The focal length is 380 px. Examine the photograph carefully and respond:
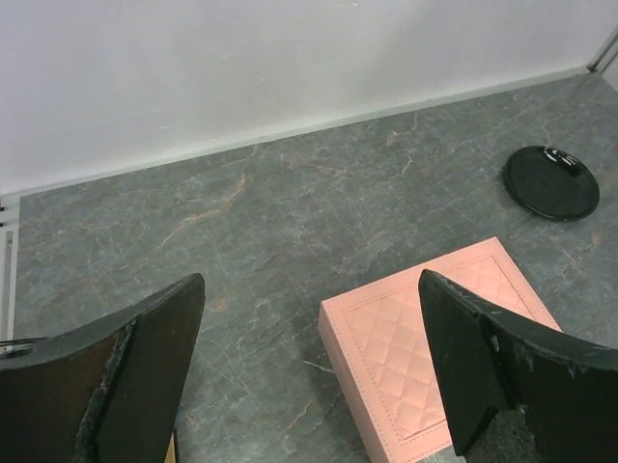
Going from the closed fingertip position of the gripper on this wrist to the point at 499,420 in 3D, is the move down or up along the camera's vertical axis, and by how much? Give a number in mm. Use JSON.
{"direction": "down", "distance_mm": 24}

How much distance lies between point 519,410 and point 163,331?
0.09m

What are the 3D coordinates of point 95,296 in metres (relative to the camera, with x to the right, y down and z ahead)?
(-0.299, 0.087, 0.511)

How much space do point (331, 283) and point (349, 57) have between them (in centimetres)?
35.9

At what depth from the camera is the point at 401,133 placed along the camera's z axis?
2.217 ft

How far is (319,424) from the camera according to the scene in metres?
0.44

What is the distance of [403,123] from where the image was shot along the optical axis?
2.259 ft

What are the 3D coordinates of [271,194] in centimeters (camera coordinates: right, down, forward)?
(-6.8, -6.1, 60.1)

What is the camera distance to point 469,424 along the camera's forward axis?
0.333ft

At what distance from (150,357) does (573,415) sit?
3.72 inches

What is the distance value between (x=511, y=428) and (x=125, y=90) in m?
0.59

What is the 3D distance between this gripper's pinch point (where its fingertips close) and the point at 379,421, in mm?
265

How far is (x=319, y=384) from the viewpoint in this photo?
18.38 inches

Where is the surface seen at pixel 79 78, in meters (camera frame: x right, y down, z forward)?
(-0.310, -0.204, 0.493)

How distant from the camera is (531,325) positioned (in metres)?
0.09

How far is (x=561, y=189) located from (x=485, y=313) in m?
0.64

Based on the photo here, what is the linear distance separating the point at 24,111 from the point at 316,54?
1.362 ft

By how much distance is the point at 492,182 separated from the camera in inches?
24.77

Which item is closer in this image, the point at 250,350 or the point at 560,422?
the point at 560,422

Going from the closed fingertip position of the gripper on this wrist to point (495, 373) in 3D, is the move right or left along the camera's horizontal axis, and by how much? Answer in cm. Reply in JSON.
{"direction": "right", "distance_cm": 4.3}

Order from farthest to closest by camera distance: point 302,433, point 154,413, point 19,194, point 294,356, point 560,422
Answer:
point 19,194, point 294,356, point 302,433, point 154,413, point 560,422

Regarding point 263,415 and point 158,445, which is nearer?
point 158,445

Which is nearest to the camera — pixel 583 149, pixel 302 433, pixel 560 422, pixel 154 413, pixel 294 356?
pixel 560 422

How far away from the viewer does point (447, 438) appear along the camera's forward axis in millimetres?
346

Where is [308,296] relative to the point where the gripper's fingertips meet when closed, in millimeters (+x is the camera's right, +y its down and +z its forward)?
(-7, 69, 372)

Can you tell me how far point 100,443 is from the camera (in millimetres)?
78

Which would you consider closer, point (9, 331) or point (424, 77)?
point (9, 331)
